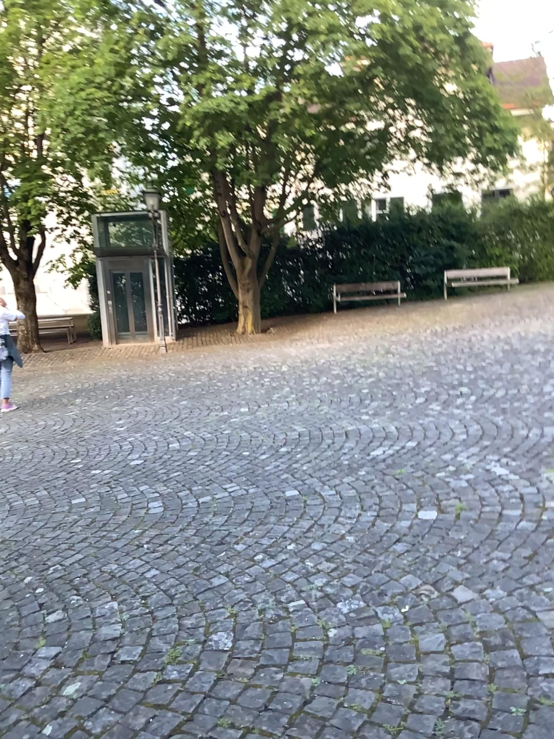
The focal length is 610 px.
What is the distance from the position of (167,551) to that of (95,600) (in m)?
0.48

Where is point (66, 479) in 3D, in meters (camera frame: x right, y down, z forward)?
(-1.52, 0.85, 4.44)

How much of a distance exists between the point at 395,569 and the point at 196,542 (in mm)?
1053

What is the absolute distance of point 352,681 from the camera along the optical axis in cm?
200

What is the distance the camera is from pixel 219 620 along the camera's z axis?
2430mm

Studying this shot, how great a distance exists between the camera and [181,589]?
8.88ft

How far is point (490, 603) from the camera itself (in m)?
2.31

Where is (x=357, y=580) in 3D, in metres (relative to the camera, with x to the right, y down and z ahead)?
(0.35, 0.93, 2.60)

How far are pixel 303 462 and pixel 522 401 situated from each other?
198cm

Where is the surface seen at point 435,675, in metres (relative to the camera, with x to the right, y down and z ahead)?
(0.52, 1.01, 1.98)

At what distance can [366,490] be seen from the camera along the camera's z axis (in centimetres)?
357

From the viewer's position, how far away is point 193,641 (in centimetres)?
232

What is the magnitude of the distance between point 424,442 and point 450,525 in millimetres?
1364

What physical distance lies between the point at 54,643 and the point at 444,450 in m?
2.65

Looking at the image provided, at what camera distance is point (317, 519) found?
10.7 ft

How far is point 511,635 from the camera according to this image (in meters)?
2.13

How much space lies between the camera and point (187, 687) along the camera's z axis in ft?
6.76
